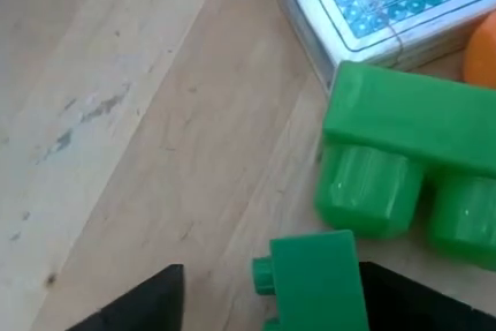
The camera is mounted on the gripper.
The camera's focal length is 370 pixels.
Prompt: Counting pixel rows from the top of the image, which of the small green brick near (317, 307) or the bigger green brick near (460, 172) has the lower row index?
Response: The bigger green brick

Prompt: Which way would a fan aimed from the small green brick near (317, 307) at the bigger green brick near (460, 172) push the air, left or right as seen by the camera?
Response: Right

Prompt: Which direction, left or right, would the small green brick near (317, 307) need to go to end up on the other side of the bigger green brick near (460, 172) as seen by the camera?
Response: Right

Prompt: If y increases upward from the bottom of the image, is the y of the small green brick near (317, 307) minus the y of the bigger green brick near (460, 172) negative or positive?
Response: Negative

